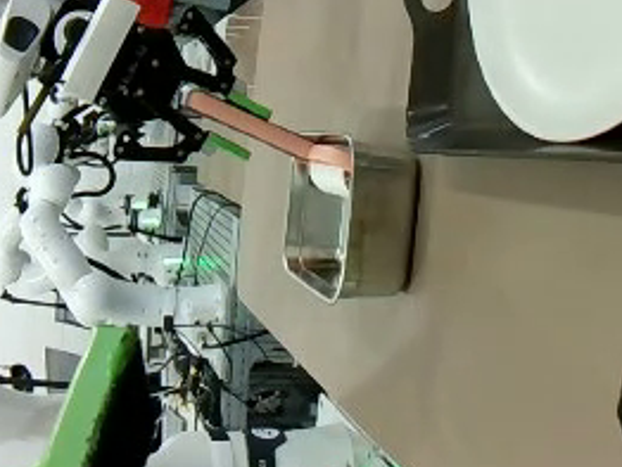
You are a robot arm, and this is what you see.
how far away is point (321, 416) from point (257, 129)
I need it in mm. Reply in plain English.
The distance is about 680 millimetres.
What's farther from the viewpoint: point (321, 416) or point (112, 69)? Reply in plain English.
Point (321, 416), it's more distant.
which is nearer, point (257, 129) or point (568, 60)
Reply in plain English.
Point (568, 60) sits closer.
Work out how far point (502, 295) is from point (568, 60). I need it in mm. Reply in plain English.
Just about 153 millimetres.
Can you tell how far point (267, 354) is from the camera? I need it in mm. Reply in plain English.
Around 2234 millimetres.
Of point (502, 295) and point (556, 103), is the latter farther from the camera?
no
